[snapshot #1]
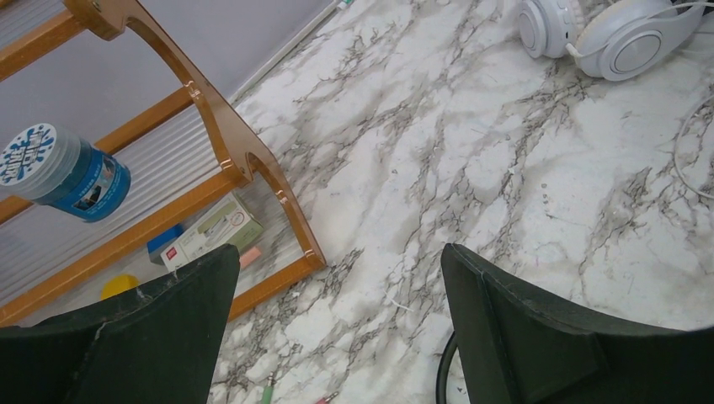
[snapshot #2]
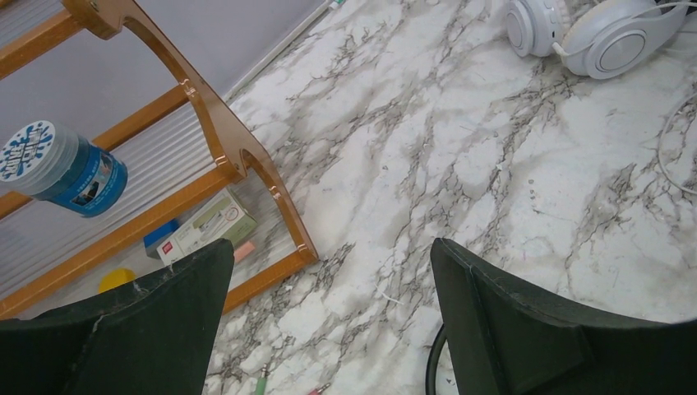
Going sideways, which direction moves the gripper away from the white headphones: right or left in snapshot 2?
Left.
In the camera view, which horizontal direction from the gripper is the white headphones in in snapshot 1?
Right.
